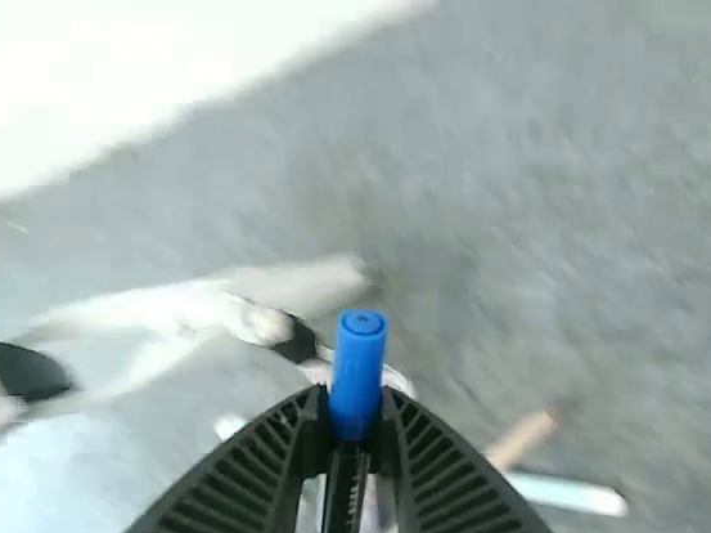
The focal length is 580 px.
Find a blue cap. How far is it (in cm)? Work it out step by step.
Position in the image: (361, 328)
Endpoints: (350, 441), (365, 310)
Apparent size = sqrt((365 - 350)^2 + (441 - 310)^2) = 132 px
True size: about 2.8 cm
Depth = focal length * true size / apparent size = 580 * 2.8 / 132 = 12.3 cm
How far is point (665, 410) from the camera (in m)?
0.30
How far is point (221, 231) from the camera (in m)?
0.49
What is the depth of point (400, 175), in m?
0.42
